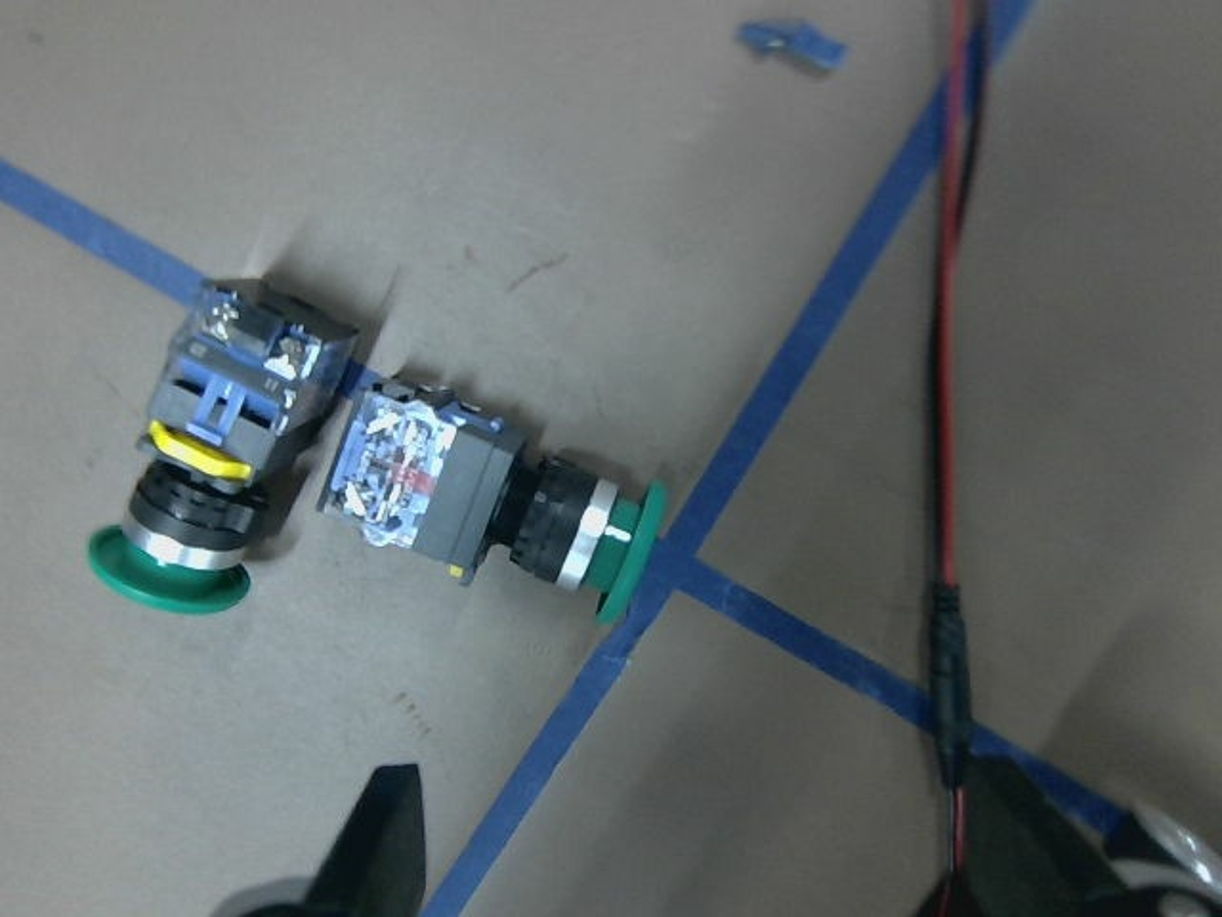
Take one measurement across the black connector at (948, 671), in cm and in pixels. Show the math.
Real span ≈ 6.1 cm
Opposite edges: (942, 583), (957, 788)
Apparent span = √((957 - 942)² + (788 - 583)²) = 206 px
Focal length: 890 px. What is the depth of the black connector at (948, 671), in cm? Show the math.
Depth = focal length · real span / apparent span = 890 · 6.1 / 206 = 26.4 cm
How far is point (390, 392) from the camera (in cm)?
21.5
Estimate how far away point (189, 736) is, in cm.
25.3
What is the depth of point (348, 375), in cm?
23.3
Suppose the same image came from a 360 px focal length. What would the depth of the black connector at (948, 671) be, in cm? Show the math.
Depth = focal length · real span / apparent span = 360 · 6.1 / 206 = 10.7 cm
